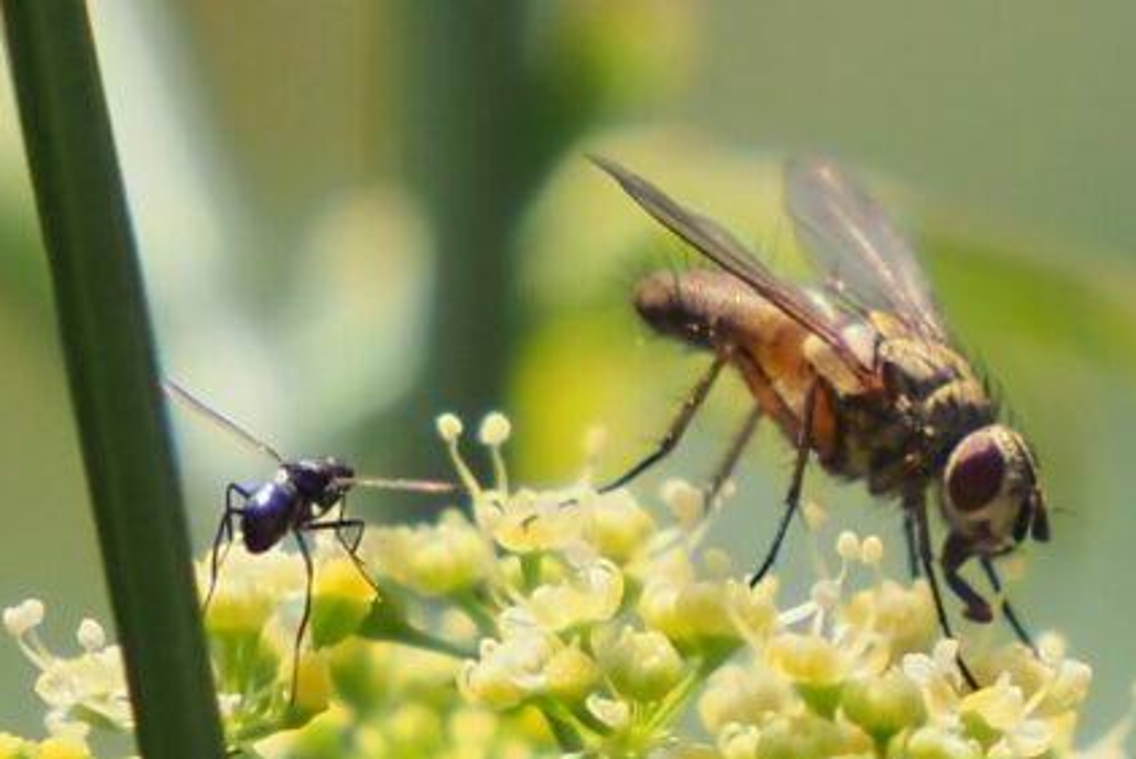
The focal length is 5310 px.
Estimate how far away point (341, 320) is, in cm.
9.6
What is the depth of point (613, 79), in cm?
9.2
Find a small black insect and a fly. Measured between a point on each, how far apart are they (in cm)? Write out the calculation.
Small black insect: pixel (290, 509), depth ≈ 7.1 cm
Fly: pixel (851, 376), depth ≈ 8.8 cm
Offset across the image ≈ 0.8 cm
Depth offset = 8.8 - 7.1 = 1.7 cm
Total distance = √(offset across the image² + depth offset²) = √(0.8² + 1.7²) = 1.9 cm
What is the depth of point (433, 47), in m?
0.092
